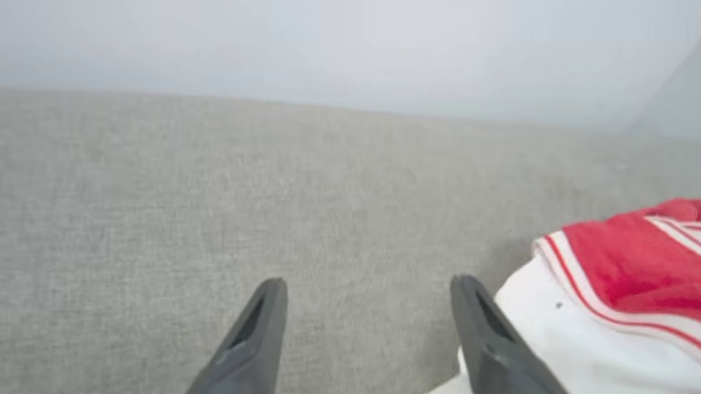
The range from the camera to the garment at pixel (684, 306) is 0.177 m.
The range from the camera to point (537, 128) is 0.385 m.
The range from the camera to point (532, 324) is 0.174 m.
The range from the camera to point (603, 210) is 0.304 m.
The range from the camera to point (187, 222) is 0.214 m.
